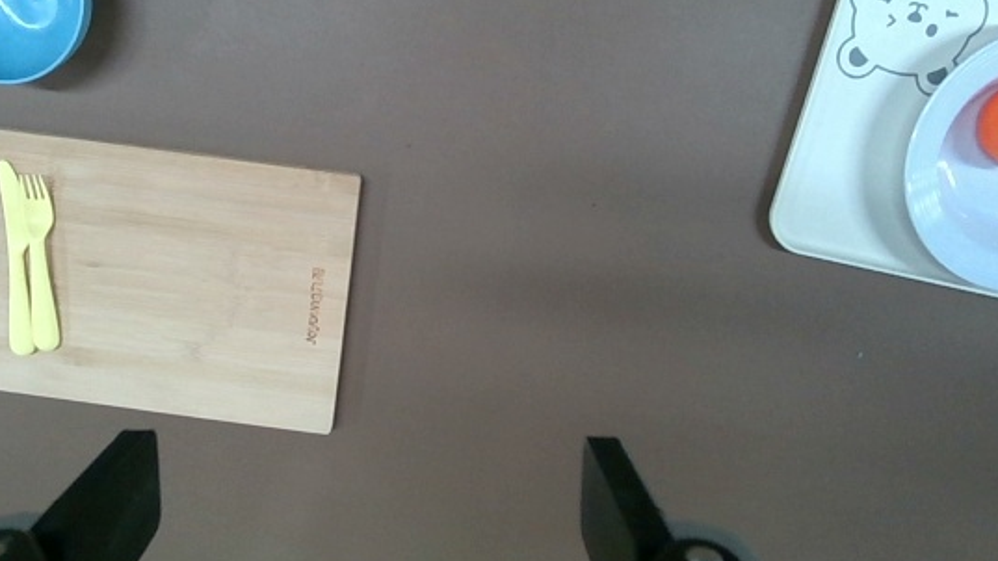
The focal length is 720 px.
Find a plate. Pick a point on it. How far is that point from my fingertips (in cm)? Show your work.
Where the fingertips would meet: at (371, 477), depth ≈ 16.4 cm
Plate: at (954, 199), depth ≈ 61.2 cm
Forward = object depth - fingertip depth = 61.2 - 16.4 = 44.8 cm
Right of the fingertips ≈ 47.2 cm
Down from the fingertips ≈ -6.7 cm
Distance = √(forward² + right² + down²) = √(44.8² + 47.2² + (-6.7)²) = 65.4 cm
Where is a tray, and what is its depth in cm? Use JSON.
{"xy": [857, 149], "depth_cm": 60.6}
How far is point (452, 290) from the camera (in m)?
0.64
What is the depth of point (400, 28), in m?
0.59
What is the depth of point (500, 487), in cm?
67.3
